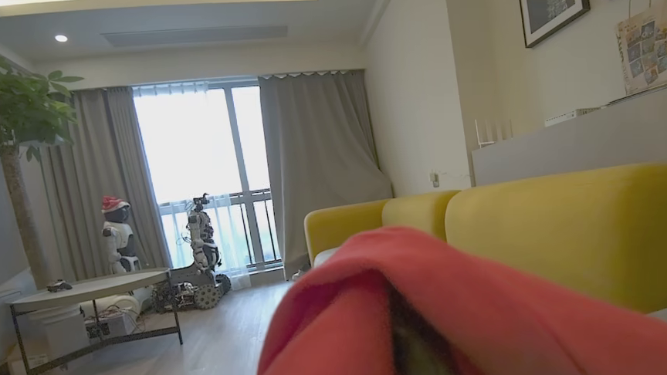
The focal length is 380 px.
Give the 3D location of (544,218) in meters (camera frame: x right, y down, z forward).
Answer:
(0.636, 0.094, 1.081)

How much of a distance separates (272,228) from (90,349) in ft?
5.893

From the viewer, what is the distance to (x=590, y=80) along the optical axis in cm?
147.8

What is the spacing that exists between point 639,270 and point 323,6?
3.077m

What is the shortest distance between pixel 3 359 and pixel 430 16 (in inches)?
115.53

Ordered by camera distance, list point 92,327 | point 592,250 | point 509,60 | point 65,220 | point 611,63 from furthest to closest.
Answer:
point 65,220 → point 92,327 → point 509,60 → point 611,63 → point 592,250

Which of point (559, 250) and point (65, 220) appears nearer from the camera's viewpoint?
point (559, 250)

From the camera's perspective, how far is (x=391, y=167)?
3.354 meters

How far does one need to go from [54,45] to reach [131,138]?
37.68 inches

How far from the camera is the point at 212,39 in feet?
12.080

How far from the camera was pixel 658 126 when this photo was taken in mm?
939

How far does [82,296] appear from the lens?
203.0 cm

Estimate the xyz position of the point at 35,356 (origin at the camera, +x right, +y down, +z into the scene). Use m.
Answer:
(-1.456, 0.832, 2.017)

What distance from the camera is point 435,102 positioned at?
7.811 feet

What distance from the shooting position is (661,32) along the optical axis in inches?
40.13

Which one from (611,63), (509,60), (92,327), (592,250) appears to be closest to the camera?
(592,250)

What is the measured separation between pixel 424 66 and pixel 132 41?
8.534 feet

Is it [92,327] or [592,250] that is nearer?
[592,250]

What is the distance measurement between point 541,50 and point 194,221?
279.3 centimetres

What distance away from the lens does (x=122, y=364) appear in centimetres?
216.6

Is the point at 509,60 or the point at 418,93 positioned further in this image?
the point at 418,93

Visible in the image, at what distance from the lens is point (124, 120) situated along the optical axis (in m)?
3.623

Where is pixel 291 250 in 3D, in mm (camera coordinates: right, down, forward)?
(-355, 549, 3386)
